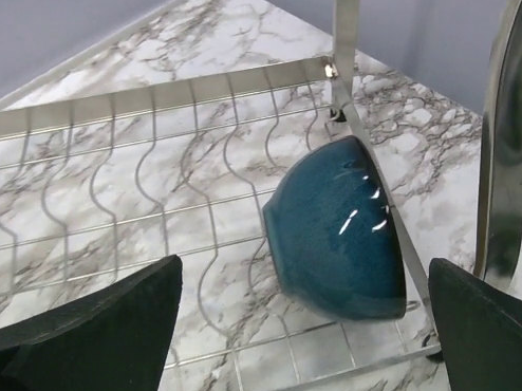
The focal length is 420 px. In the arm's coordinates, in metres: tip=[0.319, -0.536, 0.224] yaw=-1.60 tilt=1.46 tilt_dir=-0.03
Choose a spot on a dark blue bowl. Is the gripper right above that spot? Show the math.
Dark blue bowl: at (331, 228)
Where the gripper would land: (311, 383)
Error right in the image ≈ 0.012 m
Error up in the image ≈ 0.049 m
Image right, in the arm's axes = (cos(yaw), sin(yaw)) = (cos(-1.60), sin(-1.60)) = (-0.029, -1.000)
Image up, in the arm's axes = (-sin(yaw), cos(yaw)) = (1.000, -0.029)
Move = error right × image right + error up × image up = 0.012 × (-0.029, -1.000) + 0.049 × (1.000, -0.029) = (0.049, -0.013) m
New position = tip + move = (0.319, -0.536) + (0.049, -0.013) = (0.368, -0.549) m
Length of the move = √(0.049² + (-0.013)²) = 0.051 m
Lined up (within 0.02 m)? 0.051 ≥ 0.02, so no
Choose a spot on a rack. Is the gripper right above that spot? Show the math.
Rack: at (105, 184)
Where the gripper would land: (311, 383)
Error right in the image ≈ -0.209 m
Error up in the image ≈ 0.186 m
Image right, in the arm's axes = (cos(yaw), sin(yaw)) = (cos(-1.60), sin(-1.60)) = (-0.029, -1.000)
Image up, in the arm's axes = (-sin(yaw), cos(yaw)) = (1.000, -0.029)
Move = error right × image right + error up × image up = -0.209 × (-0.029, -1.000) + 0.186 × (1.000, -0.029) = (0.192, 0.204) m
New position = tip + move = (0.319, -0.536) + (0.192, 0.204) = (0.511, -0.332) m
Length of the move = √(0.192² + 0.204²) = 0.280 m
Lined up (within 0.02 m)? 0.280 ≥ 0.02, so no
